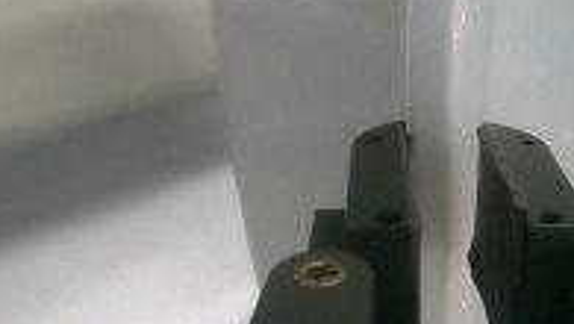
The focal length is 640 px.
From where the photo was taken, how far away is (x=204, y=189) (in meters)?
0.33

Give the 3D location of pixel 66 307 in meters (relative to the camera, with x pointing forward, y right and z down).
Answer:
(0.268, -0.085, 0.058)

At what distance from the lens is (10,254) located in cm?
27.3

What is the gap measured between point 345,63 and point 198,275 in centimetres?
19.0

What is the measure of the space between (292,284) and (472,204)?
2.49 inches

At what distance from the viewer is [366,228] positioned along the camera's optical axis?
0.08m

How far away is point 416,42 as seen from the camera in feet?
0.37

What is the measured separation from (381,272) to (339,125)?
6.6cm

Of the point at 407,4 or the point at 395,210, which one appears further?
the point at 407,4

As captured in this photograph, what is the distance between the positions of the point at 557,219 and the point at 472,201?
47mm

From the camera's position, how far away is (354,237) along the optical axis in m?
0.08

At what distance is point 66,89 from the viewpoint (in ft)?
1.03

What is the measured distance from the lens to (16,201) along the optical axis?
28.7 cm

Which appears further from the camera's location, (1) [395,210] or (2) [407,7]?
(2) [407,7]

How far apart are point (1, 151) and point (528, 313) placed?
0.27 metres

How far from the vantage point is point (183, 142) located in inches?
13.59

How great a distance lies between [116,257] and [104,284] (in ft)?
0.04

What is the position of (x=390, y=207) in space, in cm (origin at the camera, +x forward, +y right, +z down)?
(8.5, 1.4, 0.6)

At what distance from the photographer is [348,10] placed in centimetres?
13.0

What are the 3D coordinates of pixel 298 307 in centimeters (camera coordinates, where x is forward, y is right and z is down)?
(6.9, 0.1, 1.6)
